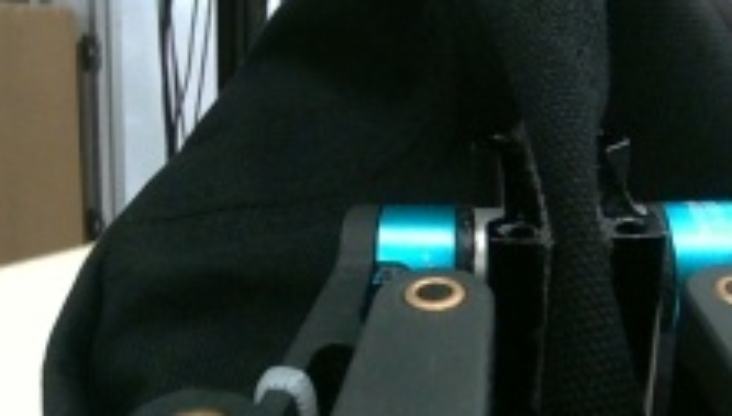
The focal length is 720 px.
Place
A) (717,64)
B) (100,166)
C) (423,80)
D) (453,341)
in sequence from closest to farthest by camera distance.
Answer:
1. (453,341)
2. (717,64)
3. (423,80)
4. (100,166)

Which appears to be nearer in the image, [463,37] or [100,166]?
[463,37]

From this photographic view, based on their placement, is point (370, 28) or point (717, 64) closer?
point (717, 64)

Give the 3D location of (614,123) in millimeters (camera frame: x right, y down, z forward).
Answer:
(42, -14, 116)

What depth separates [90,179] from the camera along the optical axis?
211.3 centimetres

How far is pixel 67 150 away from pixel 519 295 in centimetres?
211.8

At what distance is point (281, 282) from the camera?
12.6cm

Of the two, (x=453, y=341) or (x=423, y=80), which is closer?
(x=453, y=341)

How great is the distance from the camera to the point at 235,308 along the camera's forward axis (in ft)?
0.42

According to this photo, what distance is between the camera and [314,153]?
13.8cm

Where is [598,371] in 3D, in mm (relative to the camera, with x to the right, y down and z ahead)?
(26, 18, 78)

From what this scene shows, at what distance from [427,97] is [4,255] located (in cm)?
207.2

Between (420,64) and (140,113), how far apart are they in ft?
6.54

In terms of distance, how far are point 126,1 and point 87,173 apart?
49.3 cm

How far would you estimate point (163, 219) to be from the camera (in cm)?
14.7

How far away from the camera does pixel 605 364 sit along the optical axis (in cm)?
7.8

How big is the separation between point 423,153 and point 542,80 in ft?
0.14

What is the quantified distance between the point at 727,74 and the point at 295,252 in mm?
79

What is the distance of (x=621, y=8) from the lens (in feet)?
0.36

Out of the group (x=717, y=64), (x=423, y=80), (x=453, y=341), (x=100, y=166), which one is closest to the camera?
(x=453, y=341)

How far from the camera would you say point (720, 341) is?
0.206ft

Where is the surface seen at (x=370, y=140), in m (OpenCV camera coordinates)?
(0.001, -0.013, 0.133)

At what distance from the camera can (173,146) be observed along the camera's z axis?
4.627 feet
